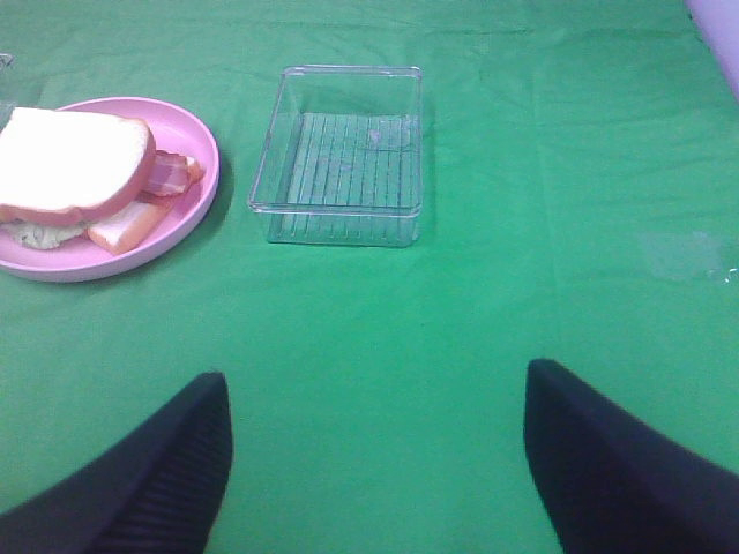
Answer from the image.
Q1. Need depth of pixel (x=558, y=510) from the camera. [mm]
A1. roughly 105 mm

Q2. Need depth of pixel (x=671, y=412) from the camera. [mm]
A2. roughly 373 mm

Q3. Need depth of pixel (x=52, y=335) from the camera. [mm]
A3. roughly 416 mm

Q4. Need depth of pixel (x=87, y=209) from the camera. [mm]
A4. roughly 434 mm

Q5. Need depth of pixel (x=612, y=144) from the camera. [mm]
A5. roughly 544 mm

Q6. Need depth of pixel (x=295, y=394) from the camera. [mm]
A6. roughly 383 mm

